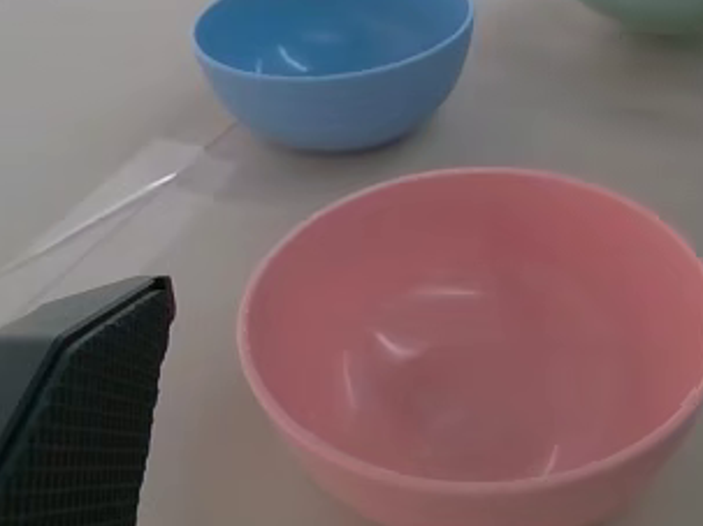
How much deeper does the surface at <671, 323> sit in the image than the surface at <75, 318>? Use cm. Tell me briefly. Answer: 18.7 centimeters more distance.
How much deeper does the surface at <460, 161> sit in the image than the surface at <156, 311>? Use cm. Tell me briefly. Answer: 31.8 centimeters more distance.
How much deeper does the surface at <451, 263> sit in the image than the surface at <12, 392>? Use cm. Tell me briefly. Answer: 25.4 centimeters more distance.
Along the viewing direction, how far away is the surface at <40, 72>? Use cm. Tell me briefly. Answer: That's 54.0 centimeters.
